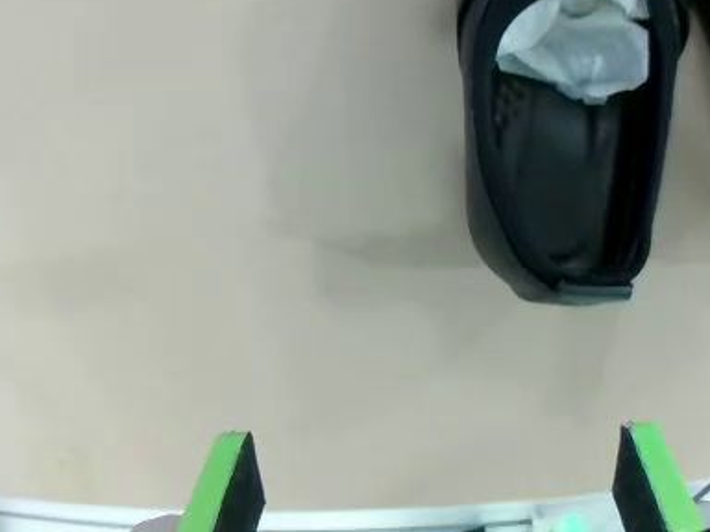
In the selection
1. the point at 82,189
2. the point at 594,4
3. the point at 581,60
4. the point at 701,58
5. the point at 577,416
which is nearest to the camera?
the point at 594,4

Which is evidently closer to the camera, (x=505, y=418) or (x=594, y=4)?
(x=594, y=4)

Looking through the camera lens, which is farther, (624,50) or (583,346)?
(583,346)

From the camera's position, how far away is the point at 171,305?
0.320m

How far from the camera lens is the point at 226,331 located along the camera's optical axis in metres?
0.322

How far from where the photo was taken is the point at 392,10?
0.274 meters

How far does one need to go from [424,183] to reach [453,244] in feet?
0.103

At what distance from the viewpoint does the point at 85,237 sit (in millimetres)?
312

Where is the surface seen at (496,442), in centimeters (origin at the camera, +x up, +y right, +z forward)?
(-9.2, 7.2, 33.3)

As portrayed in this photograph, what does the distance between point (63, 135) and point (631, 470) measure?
28.2 centimetres

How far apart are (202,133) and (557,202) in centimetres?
15.8

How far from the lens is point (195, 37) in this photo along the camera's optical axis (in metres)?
0.282

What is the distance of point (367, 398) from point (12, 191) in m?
0.207

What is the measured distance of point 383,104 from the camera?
28.7 cm

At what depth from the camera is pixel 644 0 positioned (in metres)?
0.186

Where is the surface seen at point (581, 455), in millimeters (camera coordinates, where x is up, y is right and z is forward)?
(-102, 119, 334)

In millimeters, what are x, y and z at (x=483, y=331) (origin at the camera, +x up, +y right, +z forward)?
(-32, 61, 316)

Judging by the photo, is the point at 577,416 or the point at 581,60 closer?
the point at 581,60

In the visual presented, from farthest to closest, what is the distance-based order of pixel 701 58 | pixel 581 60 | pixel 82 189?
pixel 82 189 > pixel 701 58 > pixel 581 60

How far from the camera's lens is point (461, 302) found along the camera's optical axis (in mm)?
311

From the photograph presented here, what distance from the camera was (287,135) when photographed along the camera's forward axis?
29.3cm

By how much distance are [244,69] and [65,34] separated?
9.1 centimetres

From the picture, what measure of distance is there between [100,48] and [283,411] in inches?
7.73
